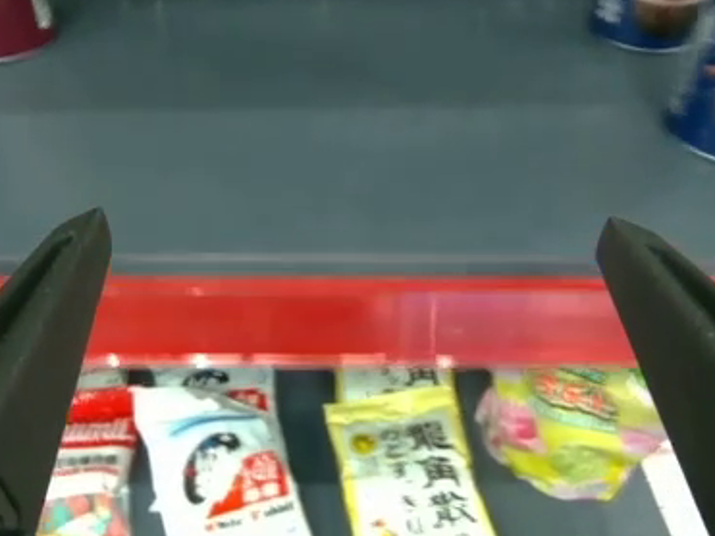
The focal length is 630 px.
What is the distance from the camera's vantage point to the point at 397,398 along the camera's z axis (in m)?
0.557

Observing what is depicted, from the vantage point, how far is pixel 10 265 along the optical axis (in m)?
0.225

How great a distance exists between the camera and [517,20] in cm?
37.6

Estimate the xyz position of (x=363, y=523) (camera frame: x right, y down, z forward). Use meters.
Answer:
(0.002, 0.194, 0.486)

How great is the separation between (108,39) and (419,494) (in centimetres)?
38.7

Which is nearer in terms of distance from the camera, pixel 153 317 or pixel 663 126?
pixel 153 317

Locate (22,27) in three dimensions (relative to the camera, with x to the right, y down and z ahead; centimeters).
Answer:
(-17.1, -12.2, 30.8)

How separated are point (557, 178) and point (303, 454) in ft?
1.133

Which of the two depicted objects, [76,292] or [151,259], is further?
[151,259]

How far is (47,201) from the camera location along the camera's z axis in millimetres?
248

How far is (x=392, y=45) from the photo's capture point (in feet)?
1.145

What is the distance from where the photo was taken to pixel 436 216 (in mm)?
255

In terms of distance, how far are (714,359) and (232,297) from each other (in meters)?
0.159

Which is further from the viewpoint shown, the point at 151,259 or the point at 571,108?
the point at 571,108

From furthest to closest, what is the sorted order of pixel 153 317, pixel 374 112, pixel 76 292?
pixel 374 112 > pixel 153 317 > pixel 76 292

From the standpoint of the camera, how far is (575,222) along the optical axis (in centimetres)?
25.9

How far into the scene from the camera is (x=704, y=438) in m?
0.098

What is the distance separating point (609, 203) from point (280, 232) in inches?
5.32

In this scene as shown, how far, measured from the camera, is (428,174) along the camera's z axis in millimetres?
274

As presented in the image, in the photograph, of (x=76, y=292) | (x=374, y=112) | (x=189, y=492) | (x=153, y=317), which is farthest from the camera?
(x=189, y=492)

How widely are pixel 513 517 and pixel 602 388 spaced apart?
13.6cm

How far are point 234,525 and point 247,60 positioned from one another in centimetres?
32.2

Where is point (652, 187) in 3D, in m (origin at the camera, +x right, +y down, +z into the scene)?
(0.122, -0.034, 0.276)
